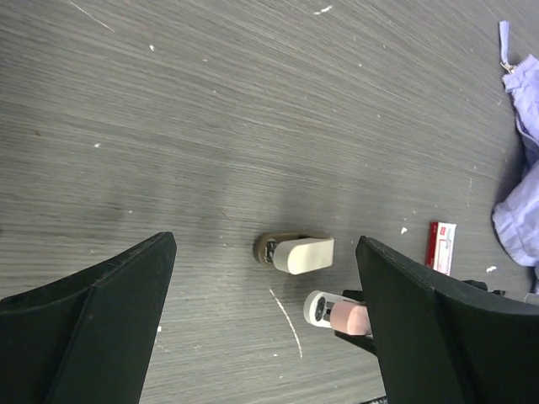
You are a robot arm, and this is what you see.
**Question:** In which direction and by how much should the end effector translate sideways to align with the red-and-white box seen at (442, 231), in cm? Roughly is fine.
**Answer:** 21cm right or so.

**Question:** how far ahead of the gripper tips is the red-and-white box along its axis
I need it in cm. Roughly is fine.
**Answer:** 14cm or so.

